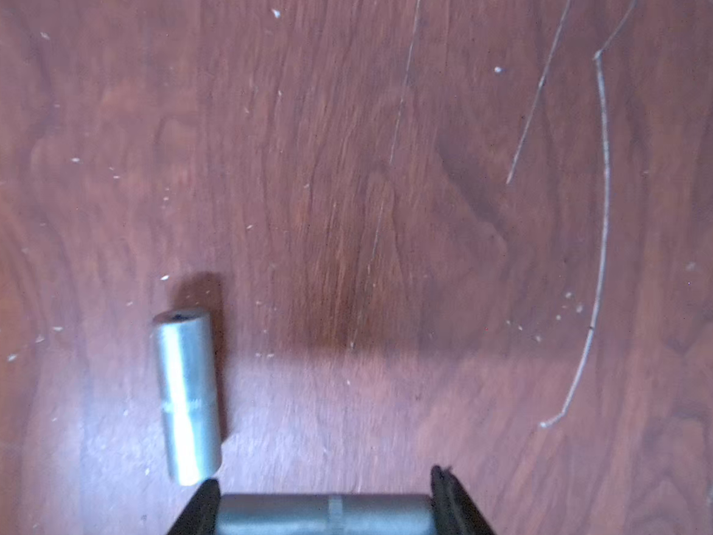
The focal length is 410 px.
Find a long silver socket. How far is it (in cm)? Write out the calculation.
Location: (183, 338)
Edges: (160, 399), (216, 394)
Size in pixels = √((216 - 160)² + (399 - 394)²) = 56 px
True size ≈ 1.6 cm
Distance from the camera = focal length · true size / size in pixels = 410 · 1.6 / 56 = 11.7 cm
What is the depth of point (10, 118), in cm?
12.0
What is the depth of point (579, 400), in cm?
14.2
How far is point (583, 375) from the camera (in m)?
0.14
